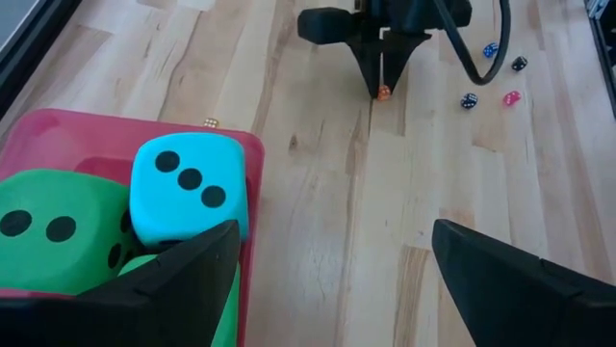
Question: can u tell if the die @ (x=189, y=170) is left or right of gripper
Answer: left

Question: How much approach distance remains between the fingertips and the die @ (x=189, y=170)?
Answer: 4.6 in

